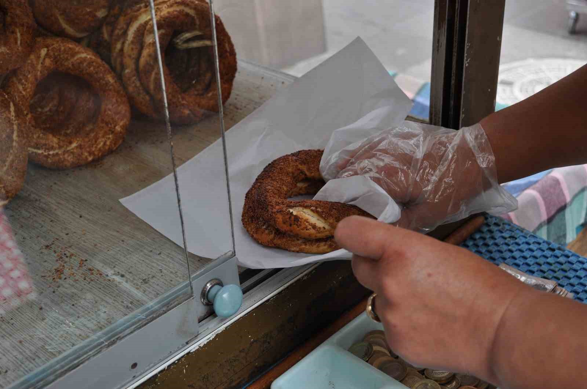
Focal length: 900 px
Looking at this photo, what's the depth of the plastic glove? Answer in a sentence.
Answer: The camera sees the plastic glove at a depth of 85.0 cm.
Along the viewing direction, how far away is the white paper wrapper? Answer in a sentence.
Answer: The white paper wrapper is at a depth of 95.6 cm.
